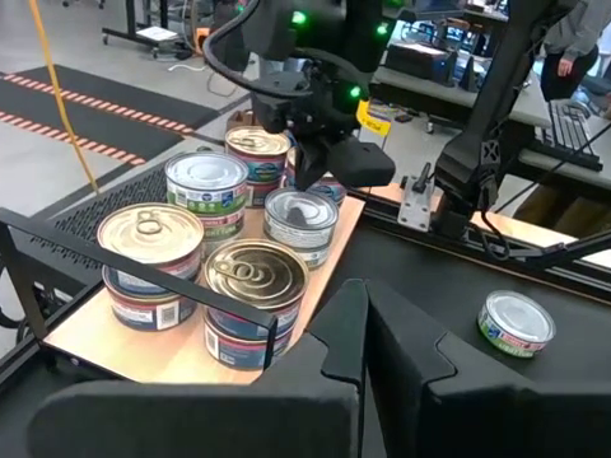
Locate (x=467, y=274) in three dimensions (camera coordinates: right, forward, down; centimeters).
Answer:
(24.2, 60.5, 6.7)

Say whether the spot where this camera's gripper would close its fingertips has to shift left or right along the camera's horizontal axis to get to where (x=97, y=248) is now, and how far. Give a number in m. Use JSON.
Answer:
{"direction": "left", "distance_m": 0.143}

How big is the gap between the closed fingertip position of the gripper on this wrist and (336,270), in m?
0.454

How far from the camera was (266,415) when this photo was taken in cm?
3.4

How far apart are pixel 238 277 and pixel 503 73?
1.419ft

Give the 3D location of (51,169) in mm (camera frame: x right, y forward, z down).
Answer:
(-1264, 2099, -295)

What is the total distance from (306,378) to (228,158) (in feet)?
1.422

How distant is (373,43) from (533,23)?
258mm

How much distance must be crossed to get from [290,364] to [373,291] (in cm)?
3.8

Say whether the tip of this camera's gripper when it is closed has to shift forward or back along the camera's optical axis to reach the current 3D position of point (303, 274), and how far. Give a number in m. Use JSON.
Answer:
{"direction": "forward", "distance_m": 0.243}

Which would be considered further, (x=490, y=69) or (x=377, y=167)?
(x=490, y=69)

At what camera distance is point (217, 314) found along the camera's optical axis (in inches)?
12.95

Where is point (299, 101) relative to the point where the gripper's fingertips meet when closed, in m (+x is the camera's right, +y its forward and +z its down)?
(-0.019, 0.255, -0.132)

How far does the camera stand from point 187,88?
3.289m

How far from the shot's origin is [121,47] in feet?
12.707

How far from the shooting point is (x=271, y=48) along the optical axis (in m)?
0.322

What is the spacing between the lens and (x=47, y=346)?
1.153 ft

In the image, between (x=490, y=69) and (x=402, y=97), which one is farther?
(x=402, y=97)

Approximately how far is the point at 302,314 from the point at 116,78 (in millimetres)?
3394

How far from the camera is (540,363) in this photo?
1.583 ft

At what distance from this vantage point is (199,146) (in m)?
2.553

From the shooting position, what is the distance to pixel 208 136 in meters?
2.686

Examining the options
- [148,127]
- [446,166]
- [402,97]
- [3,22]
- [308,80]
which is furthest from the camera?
[3,22]

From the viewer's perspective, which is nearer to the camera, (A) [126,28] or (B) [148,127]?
(B) [148,127]

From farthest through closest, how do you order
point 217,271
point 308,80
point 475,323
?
point 475,323 > point 308,80 > point 217,271

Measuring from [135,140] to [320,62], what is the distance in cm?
238.4

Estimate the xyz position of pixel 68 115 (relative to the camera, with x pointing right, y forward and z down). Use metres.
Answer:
(-1.471, 2.612, -0.707)
